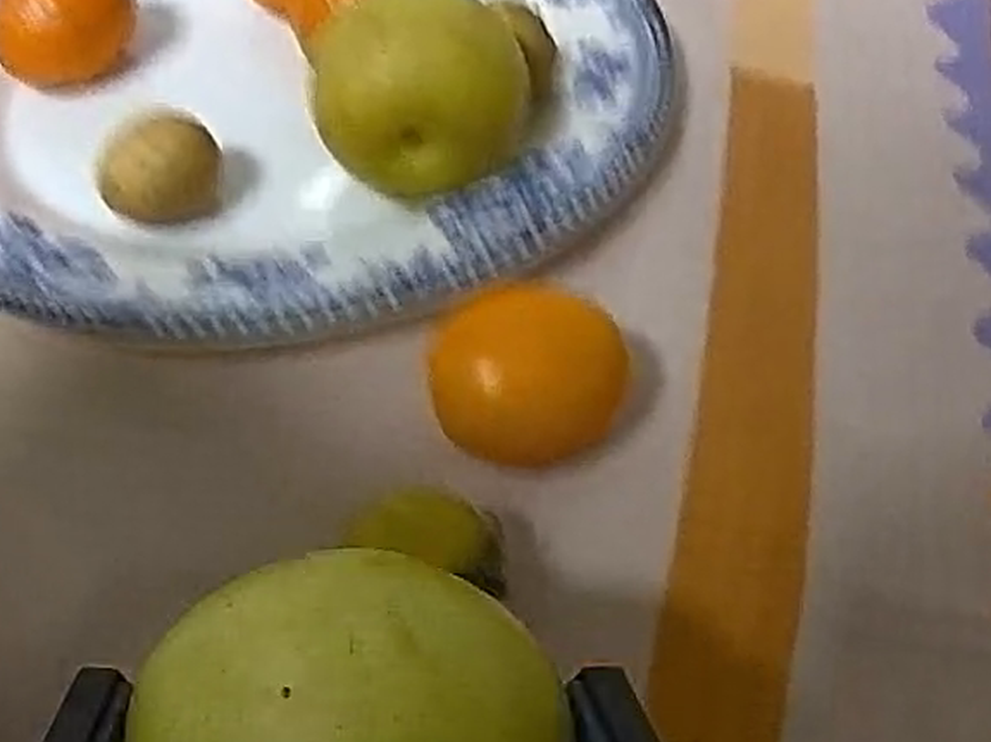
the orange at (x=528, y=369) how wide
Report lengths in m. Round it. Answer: 0.04 metres
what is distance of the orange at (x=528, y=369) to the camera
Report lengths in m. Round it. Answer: 0.18 metres
